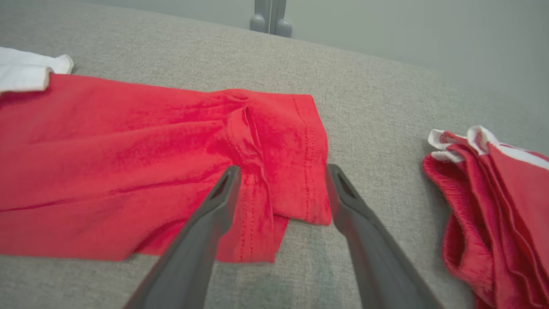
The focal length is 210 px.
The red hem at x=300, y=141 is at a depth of 15.8 centimetres.
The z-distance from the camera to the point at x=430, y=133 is 19.0 centimetres.
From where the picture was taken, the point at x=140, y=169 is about 12.5 centimetres away.
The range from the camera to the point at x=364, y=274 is 6.6 centimetres.
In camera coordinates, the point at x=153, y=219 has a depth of 11.8 centimetres.
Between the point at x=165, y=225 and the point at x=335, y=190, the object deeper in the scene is the point at x=165, y=225.
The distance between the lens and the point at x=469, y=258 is 12.1 centimetres.
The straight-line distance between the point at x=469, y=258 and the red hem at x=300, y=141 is 12.6 centimetres.
